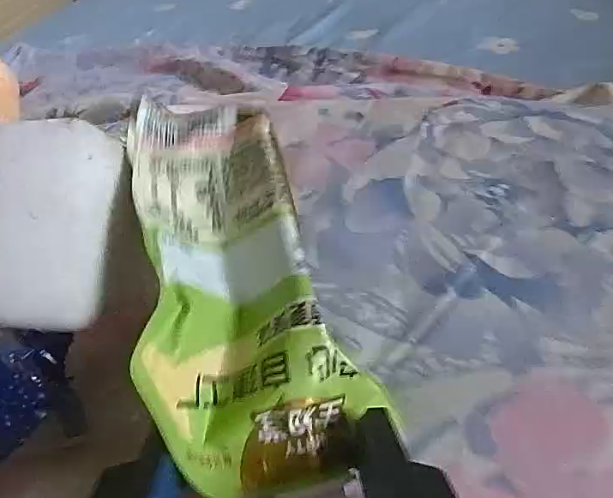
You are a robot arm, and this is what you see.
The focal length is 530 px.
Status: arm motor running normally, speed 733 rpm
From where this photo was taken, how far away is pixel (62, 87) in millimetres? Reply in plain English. Close to 516 mm.
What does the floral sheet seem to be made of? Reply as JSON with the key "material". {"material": "fabric"}
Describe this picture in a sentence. A crumpled packet with printed writing sits between dark gripper jaws, with floral cloth behind it and a white object to the left.
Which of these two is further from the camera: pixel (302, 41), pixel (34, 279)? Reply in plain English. Pixel (302, 41) is farther.
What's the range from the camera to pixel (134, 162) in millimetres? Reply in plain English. Around 116 mm.
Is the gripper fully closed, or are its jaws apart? Its jaws are apart, with the packet between them.
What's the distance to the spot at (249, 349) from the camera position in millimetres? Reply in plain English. Maybe 116 mm.
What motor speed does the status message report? 733 rpm
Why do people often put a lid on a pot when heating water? A lid keeps the heat in, so the water boils sooner.
